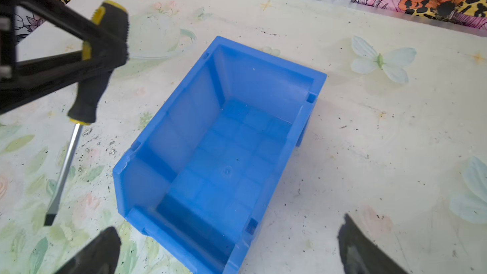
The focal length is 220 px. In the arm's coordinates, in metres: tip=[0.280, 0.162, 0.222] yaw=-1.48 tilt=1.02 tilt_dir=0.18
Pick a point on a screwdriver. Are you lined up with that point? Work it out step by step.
Screwdriver: at (110, 17)
Spot straight below the gripper: (245, 246)
Error right in the picture ≈ -0.078 m
Error up in the picture ≈ 0.126 m
Picture right, in the arm's axes = (cos(yaw), sin(yaw)) = (cos(-1.48), sin(-1.48)) = (0.091, -0.996)
Picture up, in the arm's axes = (-sin(yaw), cos(yaw)) = (0.996, 0.091)
Move = error right × picture right + error up × picture up = -0.078 × (0.091, -0.996) + 0.126 × (0.996, 0.091) = (0.118, 0.089) m
New position = tip + move = (0.280, 0.162) + (0.118, 0.089) = (0.398, 0.251) m
Length of the move = √(0.118² + 0.089²) = 0.148 m
Lined up (within 0.02 m)? 0.148 ≥ 0.02, so no
